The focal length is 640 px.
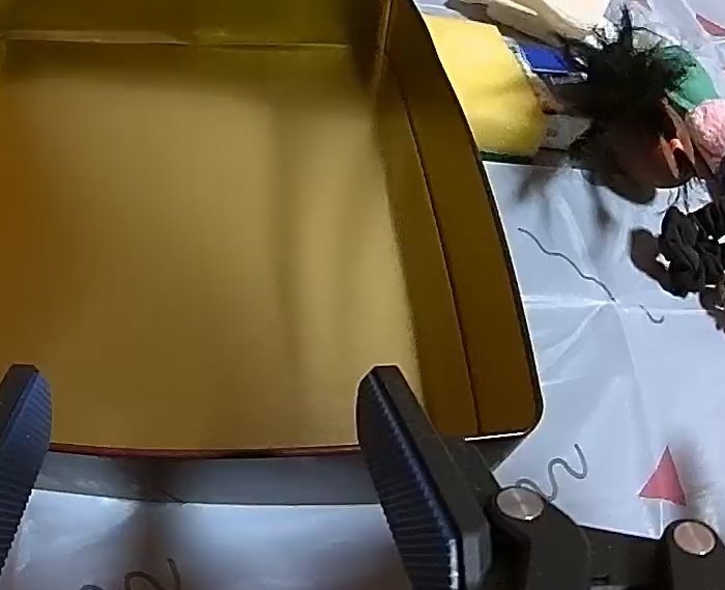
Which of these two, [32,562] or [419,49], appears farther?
[419,49]

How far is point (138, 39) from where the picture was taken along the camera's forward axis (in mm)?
342

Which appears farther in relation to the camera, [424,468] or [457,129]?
[457,129]

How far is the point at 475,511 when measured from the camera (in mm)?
82

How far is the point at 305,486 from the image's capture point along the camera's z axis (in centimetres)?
19.0

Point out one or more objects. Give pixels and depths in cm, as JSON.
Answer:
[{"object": "gold tin", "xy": [154, 207], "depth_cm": 27.3}]

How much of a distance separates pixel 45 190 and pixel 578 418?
0.841 feet

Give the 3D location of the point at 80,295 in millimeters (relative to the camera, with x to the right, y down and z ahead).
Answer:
(-113, 2, 240)

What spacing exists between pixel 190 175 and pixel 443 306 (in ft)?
0.432

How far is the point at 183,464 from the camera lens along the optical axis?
0.164m

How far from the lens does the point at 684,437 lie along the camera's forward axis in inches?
9.90

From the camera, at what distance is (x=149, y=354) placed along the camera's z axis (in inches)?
9.14

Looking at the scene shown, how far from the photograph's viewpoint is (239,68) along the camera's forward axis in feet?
1.120

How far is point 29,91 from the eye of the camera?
0.306 metres

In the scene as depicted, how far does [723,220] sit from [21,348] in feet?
1.143

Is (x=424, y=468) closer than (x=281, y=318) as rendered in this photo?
Yes

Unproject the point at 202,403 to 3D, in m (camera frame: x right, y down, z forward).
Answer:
(-0.057, 0.040, 0.225)
